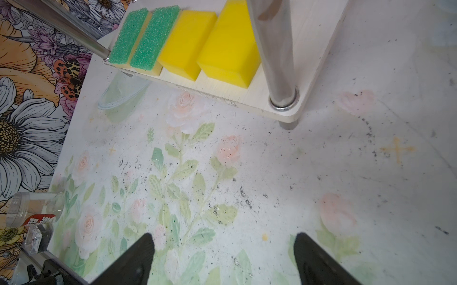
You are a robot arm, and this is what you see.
(1) Horizontal alignment with the scourer at (x=159, y=27) requires moving which way, left or right?
Solution: Left, I think.
(2) How far does the arm still need to advance before the fingertips are even with the scourer at (x=159, y=27)?
Solution: About 28.3 cm.
(3) How far vertically does the scourer at (x=159, y=27) sit from the gripper's forward line, in the gripper's own frame?
Solution: A correction of 14.4 cm up.
